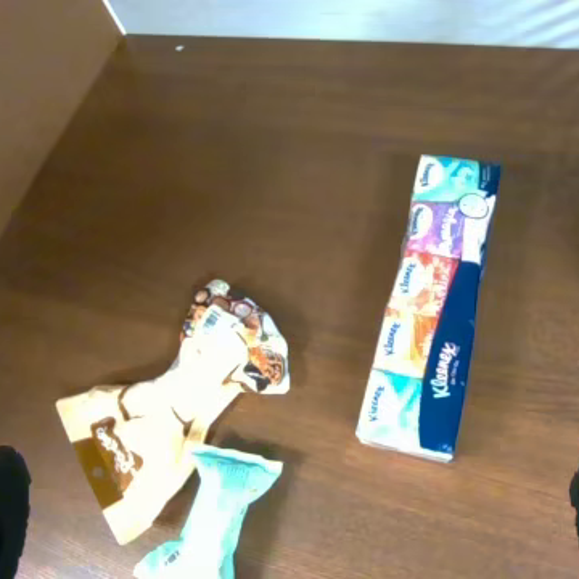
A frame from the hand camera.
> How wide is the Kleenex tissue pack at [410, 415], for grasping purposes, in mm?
approximately 68 millimeters
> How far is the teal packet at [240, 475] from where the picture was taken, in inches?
approximately 16.9 inches
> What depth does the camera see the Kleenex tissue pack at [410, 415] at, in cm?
approximately 39.3 centimeters
